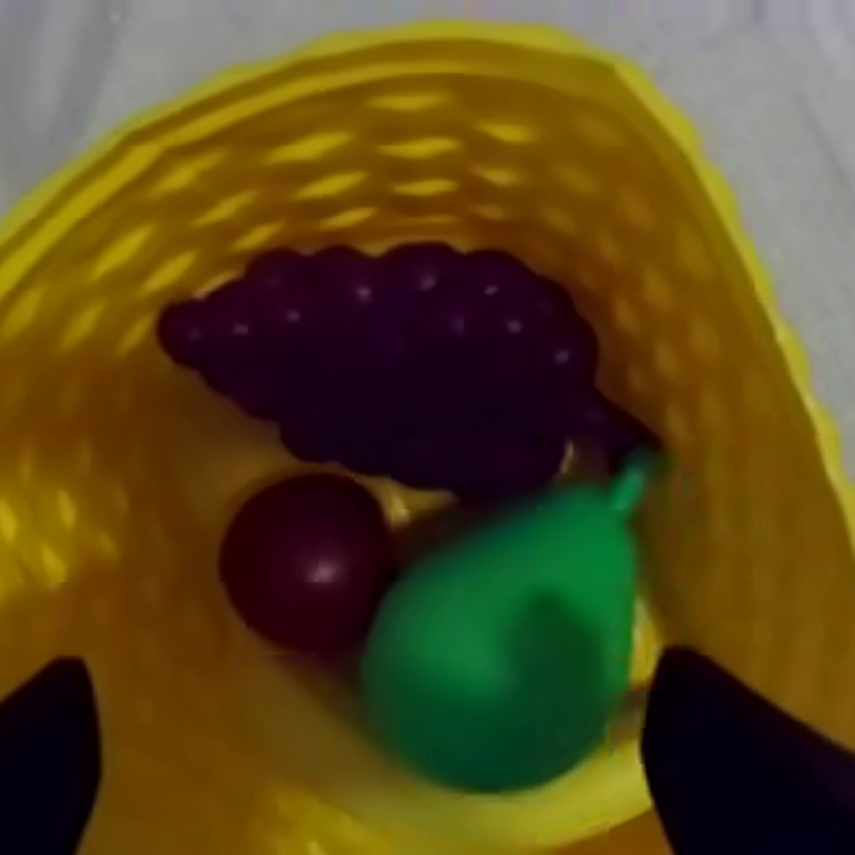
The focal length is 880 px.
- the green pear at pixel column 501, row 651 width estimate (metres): 0.066
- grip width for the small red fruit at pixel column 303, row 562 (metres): 0.044
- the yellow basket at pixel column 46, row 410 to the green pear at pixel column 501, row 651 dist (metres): 0.128
